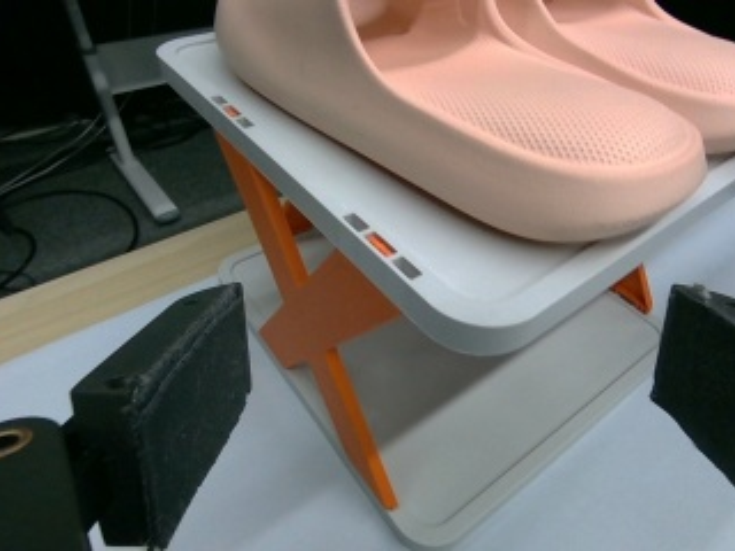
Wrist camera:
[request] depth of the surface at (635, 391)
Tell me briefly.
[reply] Somewhere near 31.6 cm.
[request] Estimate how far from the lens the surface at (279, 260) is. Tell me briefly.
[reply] Looks like 23.7 cm.
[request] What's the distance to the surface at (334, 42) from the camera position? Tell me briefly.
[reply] Maybe 18.0 cm.
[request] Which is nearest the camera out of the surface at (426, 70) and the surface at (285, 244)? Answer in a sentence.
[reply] The surface at (426, 70) is nearer.
